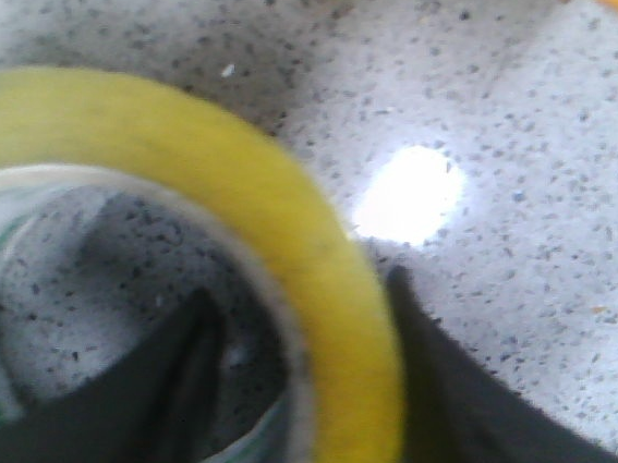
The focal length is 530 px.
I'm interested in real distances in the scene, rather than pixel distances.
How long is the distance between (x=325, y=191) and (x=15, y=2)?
86 mm

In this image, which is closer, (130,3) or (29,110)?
(29,110)

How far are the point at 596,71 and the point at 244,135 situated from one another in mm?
93

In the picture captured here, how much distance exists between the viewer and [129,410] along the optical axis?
70 millimetres

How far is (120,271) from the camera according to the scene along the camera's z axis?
5.28 inches

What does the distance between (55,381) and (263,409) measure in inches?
2.09

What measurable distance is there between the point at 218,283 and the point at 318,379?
0.05 m

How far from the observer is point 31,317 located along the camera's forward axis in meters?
0.14

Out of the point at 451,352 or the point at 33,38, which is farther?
the point at 33,38

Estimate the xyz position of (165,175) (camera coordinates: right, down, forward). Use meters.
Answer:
(-0.022, -0.009, 0.083)

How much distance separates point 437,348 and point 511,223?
2.08 inches

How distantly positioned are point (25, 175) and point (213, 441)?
0.283 feet

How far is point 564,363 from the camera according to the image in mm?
137

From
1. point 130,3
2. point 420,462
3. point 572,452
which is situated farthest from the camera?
point 130,3

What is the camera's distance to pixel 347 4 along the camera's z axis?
0.411ft

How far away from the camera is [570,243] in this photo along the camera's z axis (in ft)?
0.43

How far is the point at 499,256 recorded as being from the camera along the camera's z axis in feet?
0.44

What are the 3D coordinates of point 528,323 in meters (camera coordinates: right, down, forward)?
(0.055, 0.023, 0.135)

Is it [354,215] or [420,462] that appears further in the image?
[354,215]

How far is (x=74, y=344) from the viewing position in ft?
0.45

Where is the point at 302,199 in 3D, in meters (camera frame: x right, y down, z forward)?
(-0.001, -0.005, 0.084)

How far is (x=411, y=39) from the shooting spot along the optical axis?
4.97 inches

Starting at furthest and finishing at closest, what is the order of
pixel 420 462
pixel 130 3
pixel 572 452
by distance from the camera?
pixel 130 3
pixel 420 462
pixel 572 452
